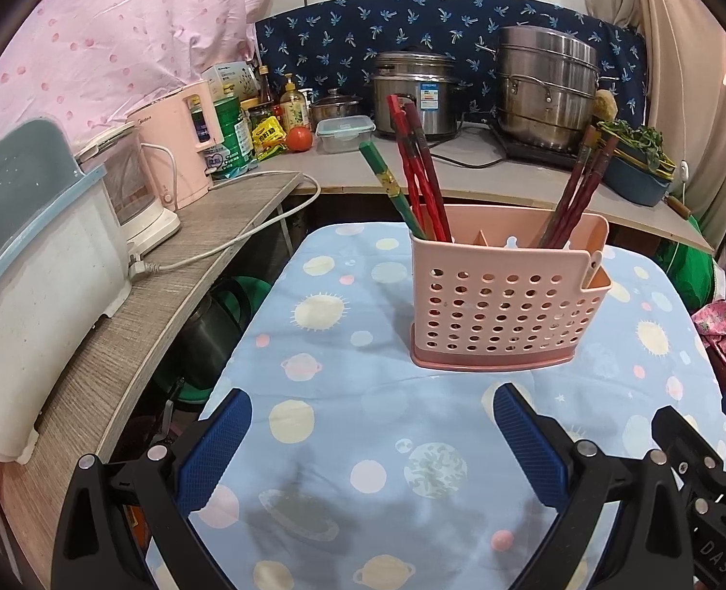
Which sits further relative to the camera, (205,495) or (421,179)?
(421,179)

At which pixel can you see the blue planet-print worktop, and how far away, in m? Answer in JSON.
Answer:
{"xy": [331, 475], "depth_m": 0.217}

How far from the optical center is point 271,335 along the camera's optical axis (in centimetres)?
34.1

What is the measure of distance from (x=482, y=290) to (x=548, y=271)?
2.12 inches

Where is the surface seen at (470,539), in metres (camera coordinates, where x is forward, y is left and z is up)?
(0.161, -0.082, -0.190)

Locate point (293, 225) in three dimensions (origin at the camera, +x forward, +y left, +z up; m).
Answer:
(0.699, 0.171, 0.170)

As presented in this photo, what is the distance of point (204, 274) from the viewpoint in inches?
13.14

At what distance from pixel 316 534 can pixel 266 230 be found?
56.7 centimetres

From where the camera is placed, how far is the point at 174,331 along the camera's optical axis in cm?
28.3

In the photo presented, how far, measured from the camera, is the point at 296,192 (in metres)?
0.567

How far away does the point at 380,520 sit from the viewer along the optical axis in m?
0.185

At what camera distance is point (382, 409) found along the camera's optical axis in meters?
0.259

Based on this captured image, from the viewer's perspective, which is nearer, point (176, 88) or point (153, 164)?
point (153, 164)

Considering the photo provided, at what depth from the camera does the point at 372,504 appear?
0.196m

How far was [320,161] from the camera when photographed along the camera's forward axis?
0.669m

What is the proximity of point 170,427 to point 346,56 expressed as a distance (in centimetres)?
119.8

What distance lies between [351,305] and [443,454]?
207 mm
